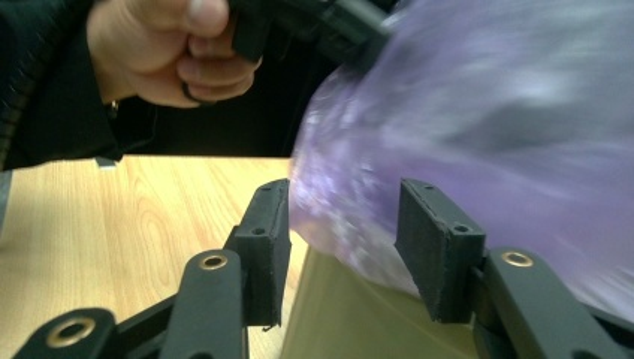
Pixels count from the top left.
Which is farther from the spot the photo was taken from, pixel column 88, row 100 or pixel column 177, row 208?
(A) pixel column 177, row 208
(B) pixel column 88, row 100
A
Determine the distance from pixel column 177, row 208 to pixel column 93, row 86.
(A) 234 millimetres
(B) 400 millimetres
A
Estimate the camera's range to pixel column 93, row 86.
(A) 211 millimetres
(B) 129 millimetres
A
